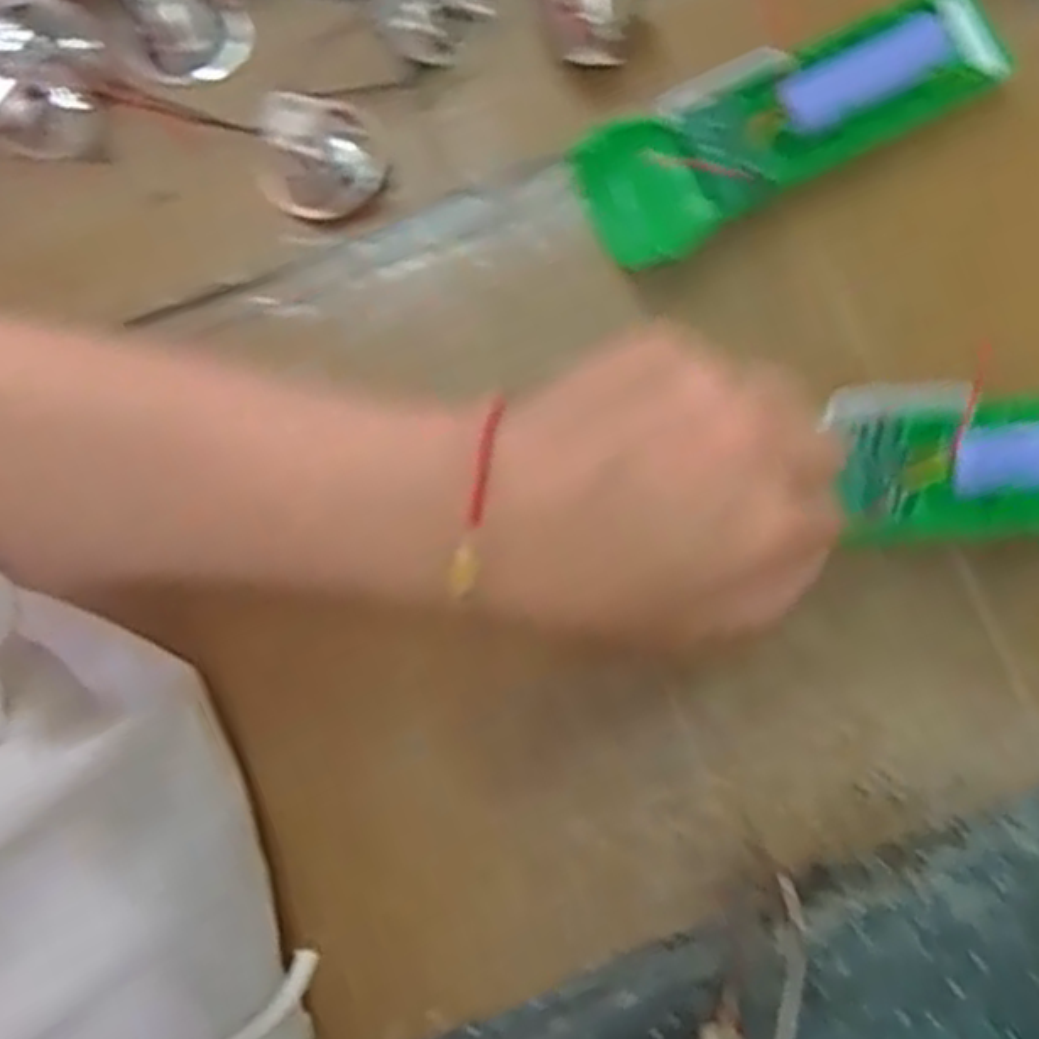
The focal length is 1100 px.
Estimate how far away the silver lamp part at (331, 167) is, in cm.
40.1
